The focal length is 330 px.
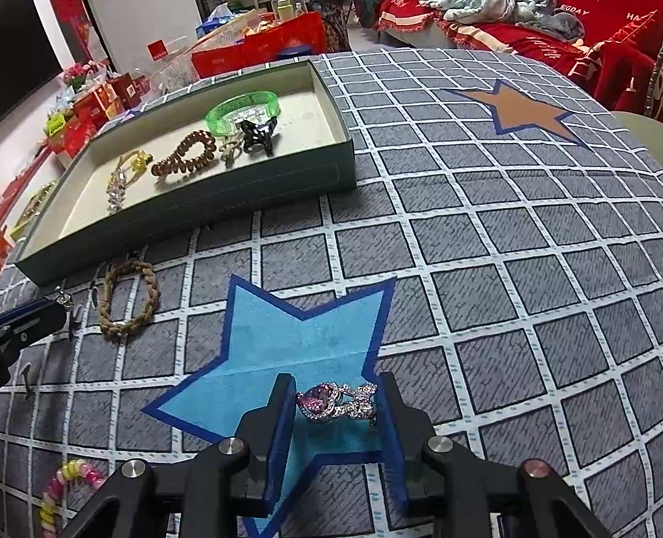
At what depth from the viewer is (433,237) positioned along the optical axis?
6.85 inches

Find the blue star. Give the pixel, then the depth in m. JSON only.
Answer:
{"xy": [278, 332], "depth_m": 0.151}

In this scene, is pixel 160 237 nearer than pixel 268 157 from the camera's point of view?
Yes

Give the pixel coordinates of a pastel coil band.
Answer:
(62,492)

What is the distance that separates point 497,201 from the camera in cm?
18.6

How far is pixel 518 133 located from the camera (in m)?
0.239

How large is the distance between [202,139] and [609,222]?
0.316m

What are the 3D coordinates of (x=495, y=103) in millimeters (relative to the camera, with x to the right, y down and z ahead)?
(166, -175, 277)

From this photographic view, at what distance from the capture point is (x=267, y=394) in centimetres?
13.3

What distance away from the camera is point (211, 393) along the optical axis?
0.135 m

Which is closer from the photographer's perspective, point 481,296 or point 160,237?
point 481,296

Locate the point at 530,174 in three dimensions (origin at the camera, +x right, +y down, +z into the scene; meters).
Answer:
(0.144, -0.073, 0.202)

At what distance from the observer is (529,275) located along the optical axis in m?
0.151

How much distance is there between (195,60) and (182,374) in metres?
0.819

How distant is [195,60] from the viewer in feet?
2.147

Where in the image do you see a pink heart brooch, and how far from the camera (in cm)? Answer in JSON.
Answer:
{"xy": [337, 400], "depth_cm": 11.6}

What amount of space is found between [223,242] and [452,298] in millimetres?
135

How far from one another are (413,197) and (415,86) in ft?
0.644

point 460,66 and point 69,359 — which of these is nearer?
point 69,359

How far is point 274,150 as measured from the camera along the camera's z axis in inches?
9.73
